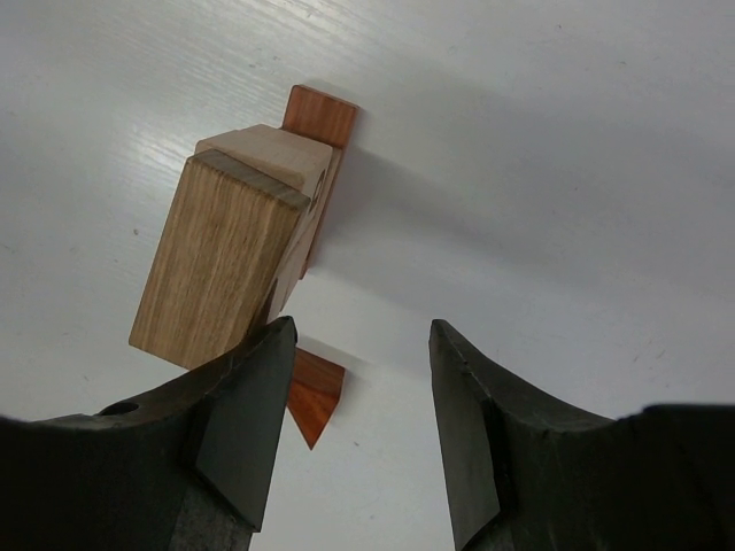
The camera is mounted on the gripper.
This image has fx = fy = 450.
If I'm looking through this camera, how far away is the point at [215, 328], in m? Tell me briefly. Its depth is about 0.123 meters.
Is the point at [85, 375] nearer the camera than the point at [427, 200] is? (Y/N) N
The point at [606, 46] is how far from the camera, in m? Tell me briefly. I'd say 0.195 meters.
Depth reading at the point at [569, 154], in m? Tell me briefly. 0.214 meters, roughly.
